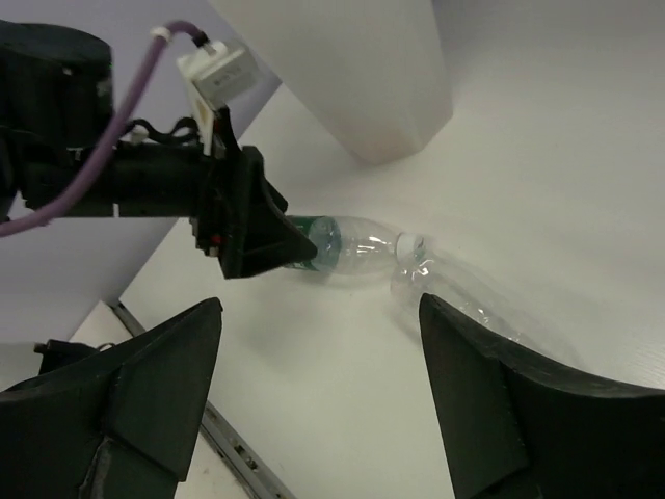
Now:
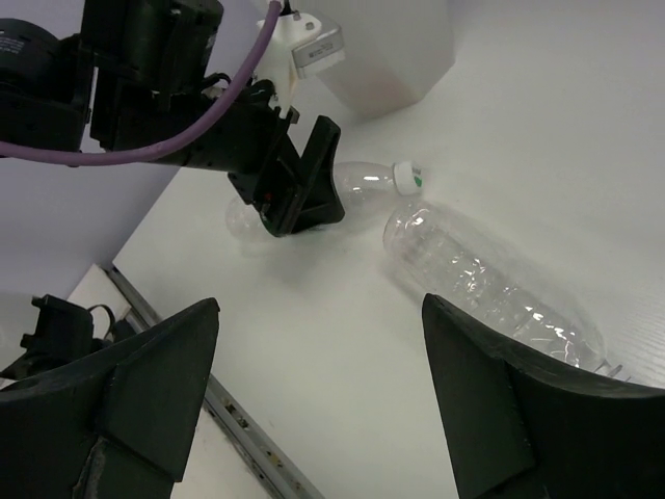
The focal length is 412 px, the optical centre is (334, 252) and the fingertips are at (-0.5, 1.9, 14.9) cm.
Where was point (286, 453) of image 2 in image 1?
[294, 493]
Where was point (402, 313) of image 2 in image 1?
[407, 355]
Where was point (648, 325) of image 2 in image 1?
[648, 357]
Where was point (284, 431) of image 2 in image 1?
[293, 473]
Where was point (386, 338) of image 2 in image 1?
[392, 380]
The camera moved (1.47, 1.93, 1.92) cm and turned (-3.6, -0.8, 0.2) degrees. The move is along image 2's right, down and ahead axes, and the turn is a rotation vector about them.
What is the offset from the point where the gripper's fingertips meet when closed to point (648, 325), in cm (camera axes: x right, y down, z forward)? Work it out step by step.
Match in image 1: (648, 357)
Lens distortion: small
Without the rotation = (648, 357) rotated by (3.6, 0.8, -0.2) degrees = (653, 330)
Shift in x = 653 - 648 = 5 px, too small to triangulate
Depth by eye ~ 26.5 cm
Right of the camera ~ 20.5 cm
Down from the camera ~ 4.8 cm
From the fingertips = (right, down, depth) - fingertips = (20.5, 4.8, 26.5) - (-0.5, 1.9, 14.9) = (21.0, 2.9, 11.6) cm
Between the fingers? no
